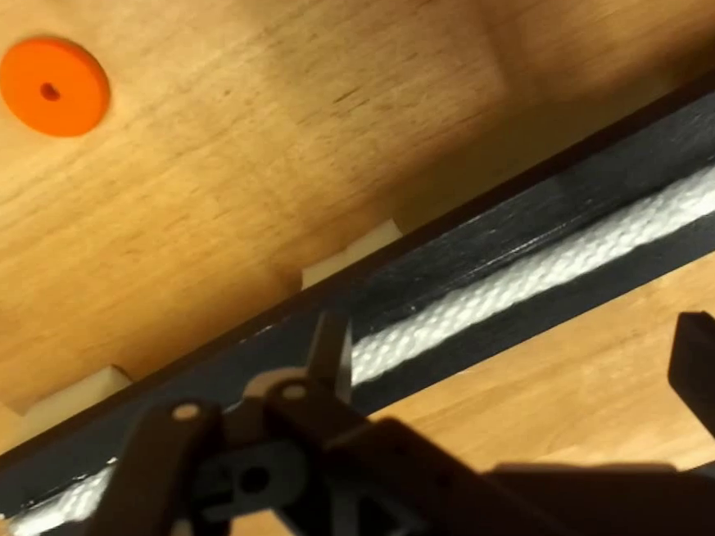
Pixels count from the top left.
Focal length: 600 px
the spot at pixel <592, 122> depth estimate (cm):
26.0
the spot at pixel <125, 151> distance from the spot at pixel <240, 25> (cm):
7.5
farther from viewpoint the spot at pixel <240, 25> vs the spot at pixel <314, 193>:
spot at pixel <314, 193>
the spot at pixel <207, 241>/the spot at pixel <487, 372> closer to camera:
spot at pixel <207, 241>
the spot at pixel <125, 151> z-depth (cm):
26.5
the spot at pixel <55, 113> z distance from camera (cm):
24.5
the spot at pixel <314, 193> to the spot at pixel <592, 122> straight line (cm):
12.9
